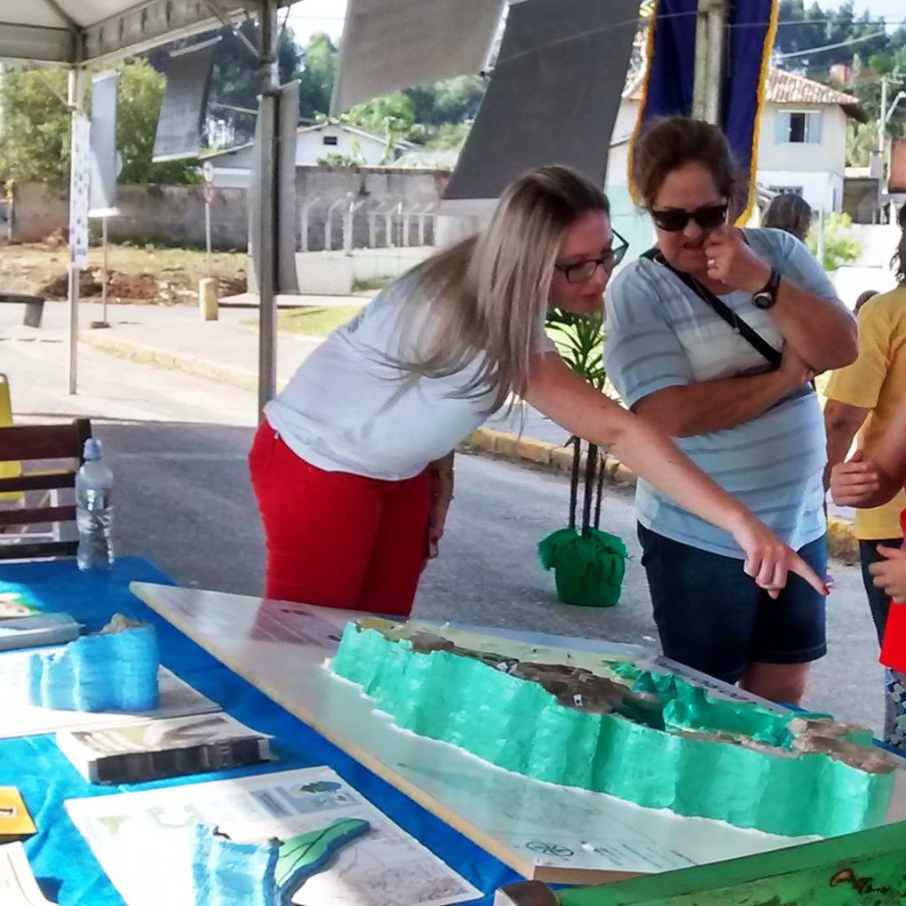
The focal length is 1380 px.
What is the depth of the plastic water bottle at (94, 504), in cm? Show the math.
Opposite edges: (94, 437), (94, 571)
Physical size ≈ 25.1 cm
Size in the image = 571 - 437 = 134 px
Distance from the camera = focal length · physical size / size in the image = 1380 · 25.1 / 134 = 258.5 cm
